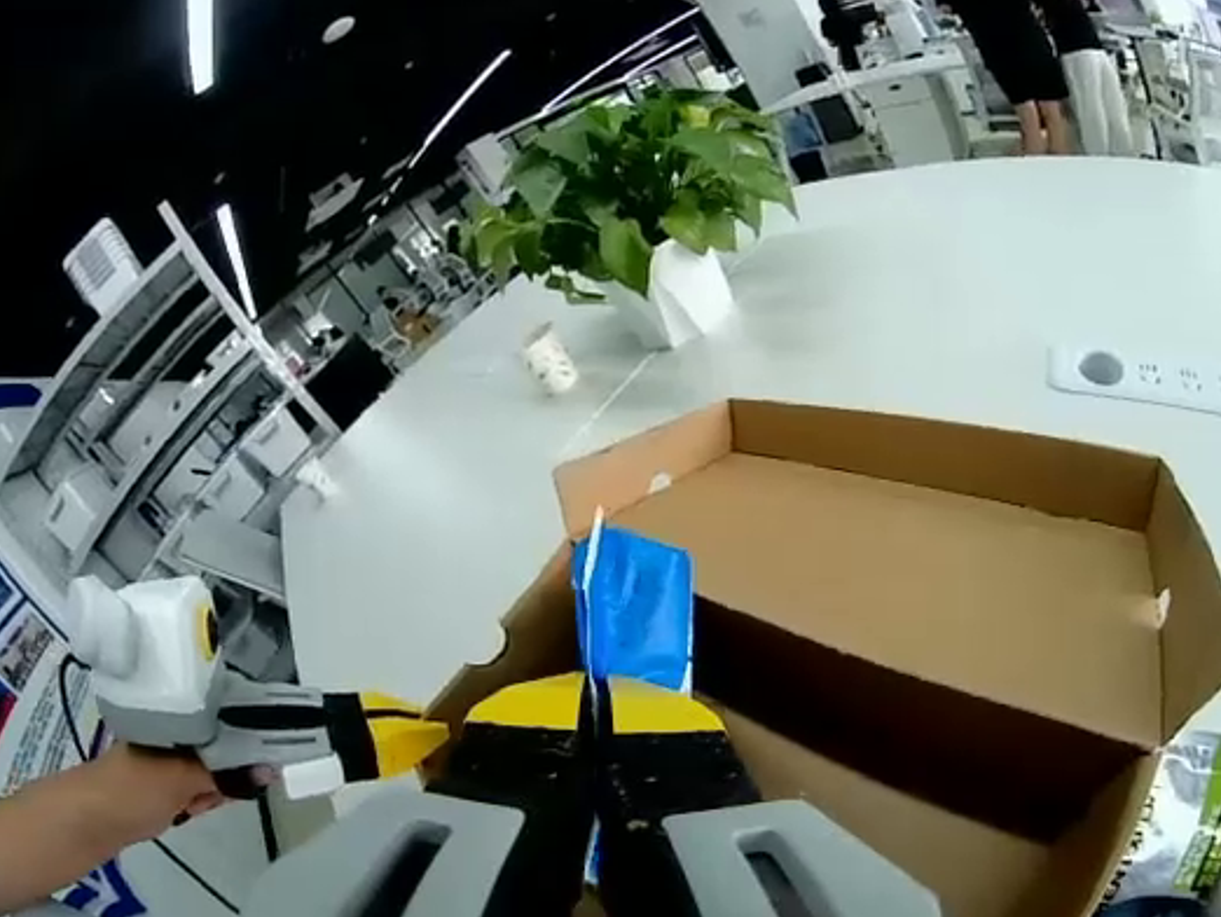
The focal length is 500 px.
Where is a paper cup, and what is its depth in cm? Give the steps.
Location: (546, 356)
Opposite edges: (531, 335), (565, 388)
Span in pixels = √((565 - 531)² + (388 - 335)²) = 63 px
Physical span ≈ 8.6 cm
Distance from the camera = focal length × physical span / span in pixels = 500 × 8.6 / 63 = 68.3 cm
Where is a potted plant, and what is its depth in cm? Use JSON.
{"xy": [630, 192], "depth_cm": 45.2}
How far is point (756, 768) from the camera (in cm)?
19.8
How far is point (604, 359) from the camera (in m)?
0.681
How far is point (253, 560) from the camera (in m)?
0.838
